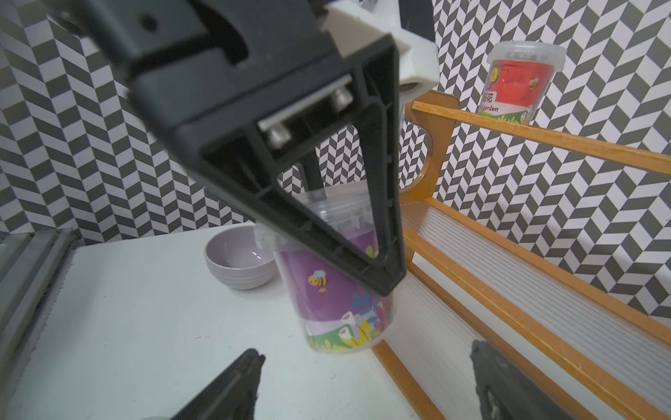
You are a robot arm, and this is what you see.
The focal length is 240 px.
Operator: For pixel <419, 16> and pixel <116, 295>, which is farther from the camera?
Robot: Pixel <116, 295> is the more distant one.
Operator: What distance is pixel <440, 305> from the camera at?
Robot: 40.8 cm from the camera.
Operator: Tell me the distance between pixel <431, 35> and pixel <564, 360>.
Robot: Roughly 22.2 cm.
Operator: distance pixel <419, 16> and pixel <440, 305>
Robot: About 39.5 cm.
